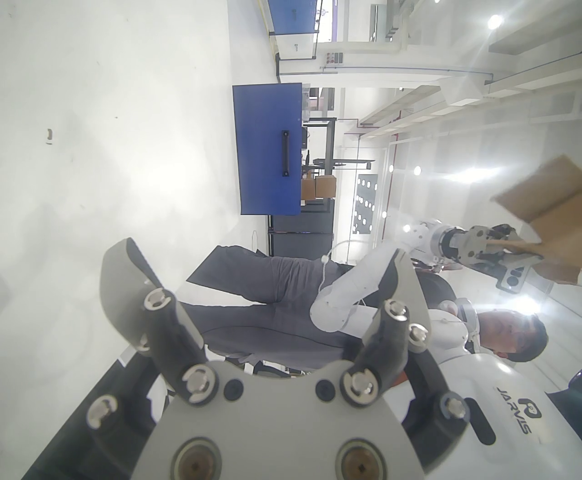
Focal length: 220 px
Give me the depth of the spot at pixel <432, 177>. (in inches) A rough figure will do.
Around 210in.
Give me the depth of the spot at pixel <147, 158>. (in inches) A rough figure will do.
Around 10in.
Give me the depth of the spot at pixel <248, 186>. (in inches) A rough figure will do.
Around 27in.
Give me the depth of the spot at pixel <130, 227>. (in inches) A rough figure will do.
Around 9in.
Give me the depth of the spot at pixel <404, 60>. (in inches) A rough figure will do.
Around 180in.
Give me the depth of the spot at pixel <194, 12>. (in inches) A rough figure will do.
Around 14in.
